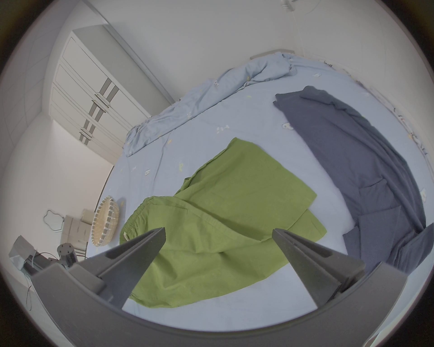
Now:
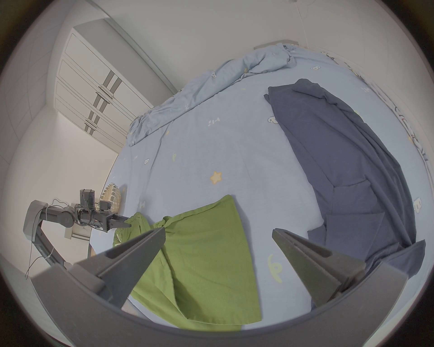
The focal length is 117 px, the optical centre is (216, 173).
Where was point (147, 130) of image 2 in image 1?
[146, 139]
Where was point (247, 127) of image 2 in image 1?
[261, 134]
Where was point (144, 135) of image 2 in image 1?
[143, 145]
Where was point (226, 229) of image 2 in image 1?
[257, 246]
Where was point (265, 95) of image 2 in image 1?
[274, 102]
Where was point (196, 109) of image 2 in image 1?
[200, 117]
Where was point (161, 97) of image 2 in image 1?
[158, 106]
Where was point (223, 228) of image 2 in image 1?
[254, 245]
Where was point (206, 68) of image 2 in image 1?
[203, 78]
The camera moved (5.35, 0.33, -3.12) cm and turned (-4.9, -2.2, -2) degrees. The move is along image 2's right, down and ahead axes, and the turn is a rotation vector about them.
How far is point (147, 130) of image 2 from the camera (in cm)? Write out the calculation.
In image 1: (146, 139)
Lens distortion: too large to triangulate
Estimated depth ≈ 73.8 cm
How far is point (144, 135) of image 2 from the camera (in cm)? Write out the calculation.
In image 1: (143, 145)
Lens distortion: too large to triangulate
Estimated depth ≈ 75.3 cm
